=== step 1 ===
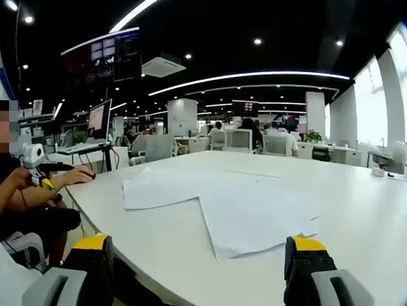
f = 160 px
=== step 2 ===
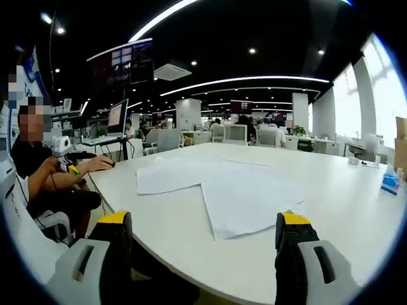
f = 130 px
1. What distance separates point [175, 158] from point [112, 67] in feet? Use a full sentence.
In the real scene, point [175, 158] and point [112, 67] are separated by 2.7ft, point to point.
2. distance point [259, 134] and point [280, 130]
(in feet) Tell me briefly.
The distance separating point [259, 134] and point [280, 130] is roughly 1.5ft.
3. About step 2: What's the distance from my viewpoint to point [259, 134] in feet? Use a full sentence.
As far as I can tell, point [259, 134] is 8.4ft from the camera.
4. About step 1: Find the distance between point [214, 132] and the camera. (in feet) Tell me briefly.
Point [214, 132] sits 13.5ft from the camera.
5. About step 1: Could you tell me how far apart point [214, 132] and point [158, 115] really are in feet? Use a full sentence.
The vector from point [214, 132] to point [158, 115] has a length of 8.3ft.
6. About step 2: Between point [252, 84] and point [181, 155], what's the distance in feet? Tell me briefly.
Taking depth into account, point [252, 84] and point [181, 155] are 17.4ft apart.
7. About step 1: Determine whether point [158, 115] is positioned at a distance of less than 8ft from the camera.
No
